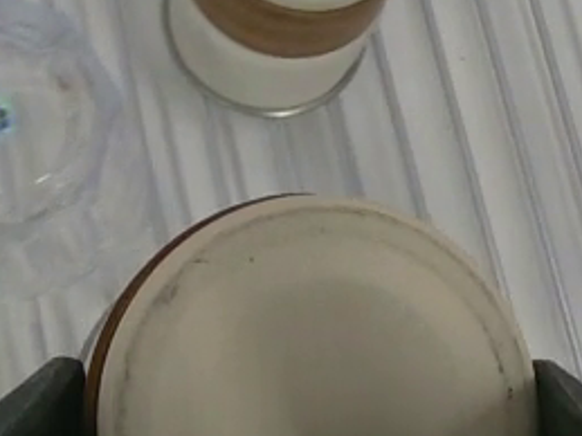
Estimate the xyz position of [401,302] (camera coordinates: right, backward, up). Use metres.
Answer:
(0.016, -0.124, -0.012)

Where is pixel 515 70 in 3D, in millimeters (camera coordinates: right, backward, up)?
(101, -393, 66)

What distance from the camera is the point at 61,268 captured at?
0.253 m

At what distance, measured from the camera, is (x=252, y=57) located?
0.285 meters

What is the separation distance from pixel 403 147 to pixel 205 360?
26.6cm

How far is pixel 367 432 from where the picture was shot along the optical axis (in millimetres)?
120

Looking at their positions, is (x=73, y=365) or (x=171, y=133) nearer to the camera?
(x=73, y=365)

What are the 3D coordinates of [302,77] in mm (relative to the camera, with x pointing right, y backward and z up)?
(4, -300, 47)

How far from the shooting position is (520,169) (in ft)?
1.256

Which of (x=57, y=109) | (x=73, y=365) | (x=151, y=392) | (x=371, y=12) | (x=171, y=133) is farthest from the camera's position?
(x=171, y=133)

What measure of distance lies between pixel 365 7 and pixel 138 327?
17.1 centimetres

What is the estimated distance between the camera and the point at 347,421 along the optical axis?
0.120 metres

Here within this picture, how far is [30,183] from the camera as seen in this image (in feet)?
0.738

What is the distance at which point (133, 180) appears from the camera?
35.5 cm

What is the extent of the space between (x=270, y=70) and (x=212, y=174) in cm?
8.0

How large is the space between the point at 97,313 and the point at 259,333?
23.4cm

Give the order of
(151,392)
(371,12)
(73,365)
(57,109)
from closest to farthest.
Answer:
(151,392)
(73,365)
(57,109)
(371,12)

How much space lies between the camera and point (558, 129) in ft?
1.279

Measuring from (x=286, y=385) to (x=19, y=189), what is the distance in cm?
12.8

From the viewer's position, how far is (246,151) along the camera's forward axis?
0.366 meters

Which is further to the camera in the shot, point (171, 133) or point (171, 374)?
point (171, 133)
